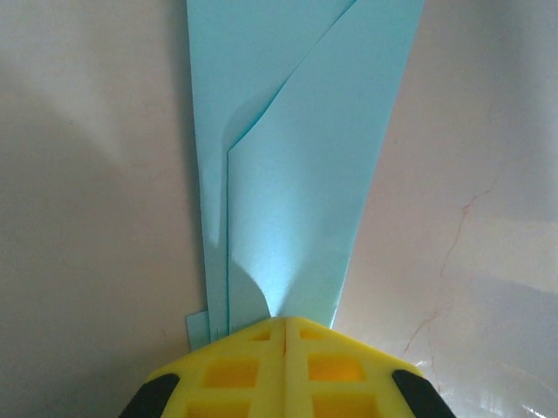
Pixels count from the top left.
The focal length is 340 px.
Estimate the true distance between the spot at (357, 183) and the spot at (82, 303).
Around 8.0 centimeters.
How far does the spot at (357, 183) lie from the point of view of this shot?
Around 10.8 centimeters.
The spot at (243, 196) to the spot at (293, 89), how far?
Around 3.2 centimeters.
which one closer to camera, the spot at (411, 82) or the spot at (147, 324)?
The spot at (147, 324).
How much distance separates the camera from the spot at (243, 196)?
Around 8.6 centimeters.
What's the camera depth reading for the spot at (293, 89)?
Around 9.1 centimeters.
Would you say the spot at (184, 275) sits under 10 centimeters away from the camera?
Yes.
